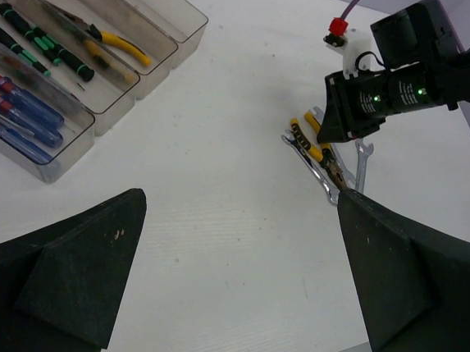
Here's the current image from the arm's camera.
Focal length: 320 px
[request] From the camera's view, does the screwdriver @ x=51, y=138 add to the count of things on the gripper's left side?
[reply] Yes
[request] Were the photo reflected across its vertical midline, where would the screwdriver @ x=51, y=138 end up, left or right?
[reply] Right
